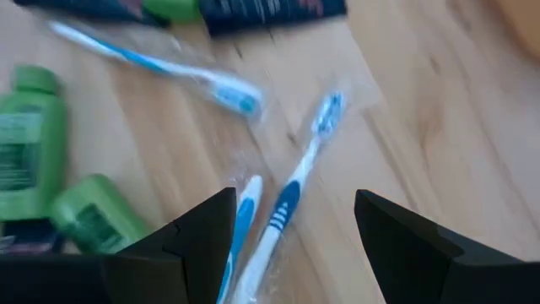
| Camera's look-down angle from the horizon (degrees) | 82 |
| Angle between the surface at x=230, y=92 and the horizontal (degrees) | 5 |
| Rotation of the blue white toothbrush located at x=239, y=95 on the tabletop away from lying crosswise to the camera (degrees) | 24 |
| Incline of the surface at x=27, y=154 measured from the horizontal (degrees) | 13 |
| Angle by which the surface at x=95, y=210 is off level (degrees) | 8 |
